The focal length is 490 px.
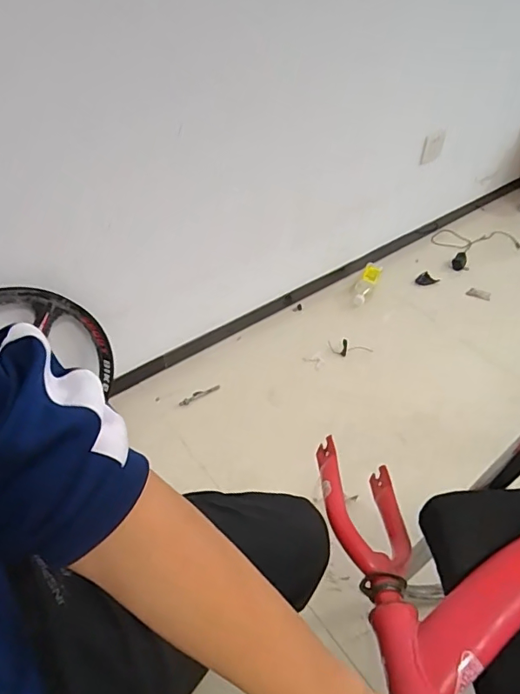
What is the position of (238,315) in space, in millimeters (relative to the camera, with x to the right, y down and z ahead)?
(-59, -88, 1363)

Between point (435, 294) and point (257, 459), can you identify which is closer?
point (257, 459)

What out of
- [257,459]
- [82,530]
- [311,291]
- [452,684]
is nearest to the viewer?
[82,530]

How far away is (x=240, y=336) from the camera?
135.4cm

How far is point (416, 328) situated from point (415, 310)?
8.2 cm

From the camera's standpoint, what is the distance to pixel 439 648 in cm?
43.7

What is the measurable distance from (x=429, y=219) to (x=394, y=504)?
1.290 m

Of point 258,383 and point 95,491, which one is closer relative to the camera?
point 95,491

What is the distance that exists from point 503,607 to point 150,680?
33.0cm

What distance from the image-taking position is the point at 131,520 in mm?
283

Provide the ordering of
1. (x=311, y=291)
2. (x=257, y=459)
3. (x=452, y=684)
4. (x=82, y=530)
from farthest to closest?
(x=311, y=291), (x=257, y=459), (x=452, y=684), (x=82, y=530)

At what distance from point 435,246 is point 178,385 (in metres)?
1.043

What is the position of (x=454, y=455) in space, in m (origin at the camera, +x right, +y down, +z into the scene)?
(0.418, 0.233, 1.056)

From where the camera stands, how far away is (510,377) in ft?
3.848

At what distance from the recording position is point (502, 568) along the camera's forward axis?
18.74 inches

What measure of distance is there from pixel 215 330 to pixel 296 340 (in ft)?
0.745

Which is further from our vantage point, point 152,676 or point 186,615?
point 152,676

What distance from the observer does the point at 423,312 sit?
146.4 centimetres

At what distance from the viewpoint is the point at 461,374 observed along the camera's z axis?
122.5cm

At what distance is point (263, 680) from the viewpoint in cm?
30.8

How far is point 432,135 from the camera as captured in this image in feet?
4.584

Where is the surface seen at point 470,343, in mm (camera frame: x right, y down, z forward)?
(564, -8, 1314)

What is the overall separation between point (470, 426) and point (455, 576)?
66.6cm
